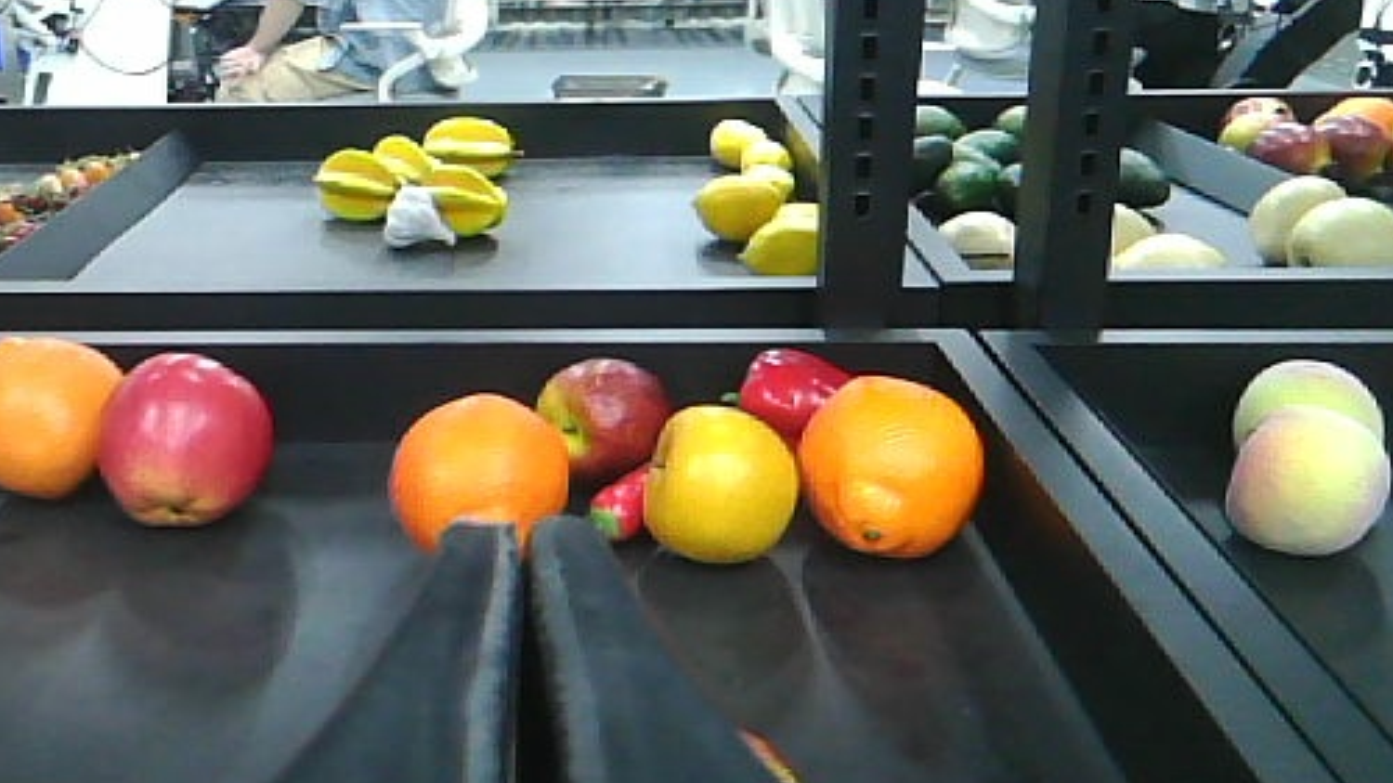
Looking at this image, is the red pepper @ (x=787, y=383) placed to the right or the left of the apple @ (x=185, y=447)?
Right
width of the apple @ (x=185, y=447) more than 4.3 cm?
Yes
